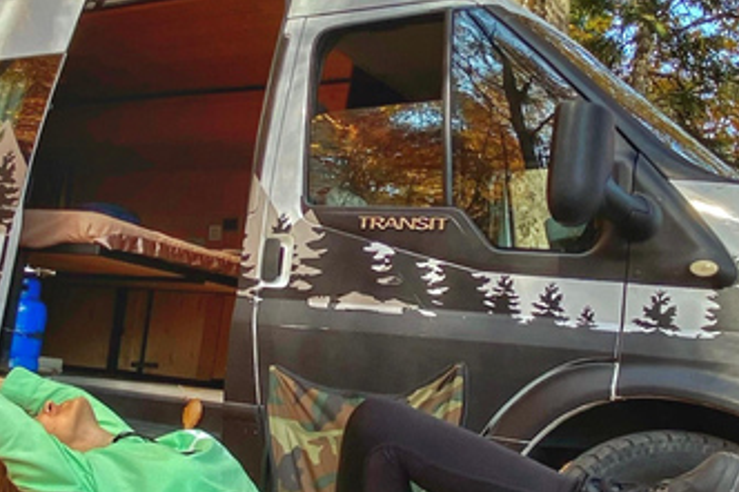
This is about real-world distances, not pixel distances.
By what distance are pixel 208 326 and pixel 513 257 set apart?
3.50m

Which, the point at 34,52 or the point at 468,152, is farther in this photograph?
the point at 34,52

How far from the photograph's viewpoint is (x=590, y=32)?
1335 centimetres

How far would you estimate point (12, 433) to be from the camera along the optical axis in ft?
8.21

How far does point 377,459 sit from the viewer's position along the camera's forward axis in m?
2.47

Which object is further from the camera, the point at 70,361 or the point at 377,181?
the point at 70,361

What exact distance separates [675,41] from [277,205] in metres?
11.8

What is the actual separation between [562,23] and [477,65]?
140 inches

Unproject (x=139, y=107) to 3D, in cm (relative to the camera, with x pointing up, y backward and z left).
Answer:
(107, -706, 178)

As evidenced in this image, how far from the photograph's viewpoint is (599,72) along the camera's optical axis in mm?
3708

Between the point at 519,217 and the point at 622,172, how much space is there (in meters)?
0.41

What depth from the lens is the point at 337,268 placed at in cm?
354

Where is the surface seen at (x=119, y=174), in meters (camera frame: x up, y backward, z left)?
(0.58, -7.39, 2.01)

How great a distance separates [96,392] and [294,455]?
4.42ft

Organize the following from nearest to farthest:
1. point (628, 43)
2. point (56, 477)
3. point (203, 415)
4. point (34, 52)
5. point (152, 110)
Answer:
point (56, 477), point (203, 415), point (34, 52), point (152, 110), point (628, 43)

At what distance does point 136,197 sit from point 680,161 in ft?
16.3

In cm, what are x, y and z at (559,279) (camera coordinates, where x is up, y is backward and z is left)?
(-10, -319, -64)

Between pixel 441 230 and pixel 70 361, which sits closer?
pixel 441 230

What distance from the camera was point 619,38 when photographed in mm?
13620

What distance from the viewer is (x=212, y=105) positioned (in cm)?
679

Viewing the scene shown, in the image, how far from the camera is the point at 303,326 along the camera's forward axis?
3540mm

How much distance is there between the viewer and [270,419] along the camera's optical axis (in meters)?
3.32

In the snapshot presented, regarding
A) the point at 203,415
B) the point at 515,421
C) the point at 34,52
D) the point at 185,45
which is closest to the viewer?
the point at 515,421
